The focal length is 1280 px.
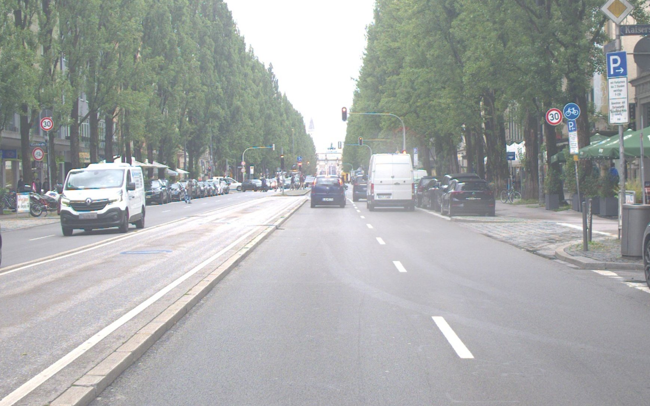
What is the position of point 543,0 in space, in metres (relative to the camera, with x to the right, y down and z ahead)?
(10.33, -9.50, 60.45)

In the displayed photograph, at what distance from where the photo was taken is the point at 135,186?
37096 mm

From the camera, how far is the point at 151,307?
45.1 ft

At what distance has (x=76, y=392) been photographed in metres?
8.53

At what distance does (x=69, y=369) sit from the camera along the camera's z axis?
30.9ft

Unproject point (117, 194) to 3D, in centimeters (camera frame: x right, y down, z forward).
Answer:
(-595, -25, 3654)

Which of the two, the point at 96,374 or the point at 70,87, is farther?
the point at 70,87

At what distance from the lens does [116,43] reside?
3024 inches

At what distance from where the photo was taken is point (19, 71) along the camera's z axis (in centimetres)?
5559

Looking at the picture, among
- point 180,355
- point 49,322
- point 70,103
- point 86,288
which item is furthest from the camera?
point 70,103

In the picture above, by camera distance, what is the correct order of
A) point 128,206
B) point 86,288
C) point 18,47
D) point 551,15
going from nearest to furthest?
point 86,288 < point 128,206 < point 551,15 < point 18,47

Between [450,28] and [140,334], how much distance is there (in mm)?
62624

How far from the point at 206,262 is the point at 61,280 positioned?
3724 mm

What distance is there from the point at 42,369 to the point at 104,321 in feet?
10.1

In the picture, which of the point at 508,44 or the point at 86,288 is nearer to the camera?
the point at 86,288

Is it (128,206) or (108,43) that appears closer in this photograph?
(128,206)

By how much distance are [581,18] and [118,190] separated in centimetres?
1998

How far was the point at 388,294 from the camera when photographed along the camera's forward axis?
16.4 meters

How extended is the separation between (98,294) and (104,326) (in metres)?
3.24

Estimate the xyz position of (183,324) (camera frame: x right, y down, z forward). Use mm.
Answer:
(-1437, 1222, 12947)

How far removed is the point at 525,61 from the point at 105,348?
155 feet

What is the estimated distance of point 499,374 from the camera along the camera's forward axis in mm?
9944

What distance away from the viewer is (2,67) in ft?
182
